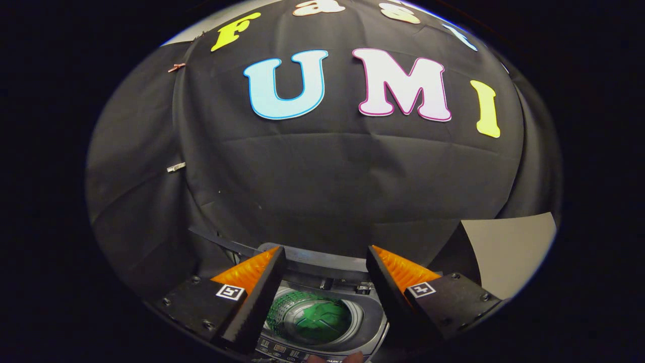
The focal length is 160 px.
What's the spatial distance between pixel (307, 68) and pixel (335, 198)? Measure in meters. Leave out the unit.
0.568
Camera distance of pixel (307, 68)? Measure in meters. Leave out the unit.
0.419
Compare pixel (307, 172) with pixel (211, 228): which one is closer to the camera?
pixel (307, 172)
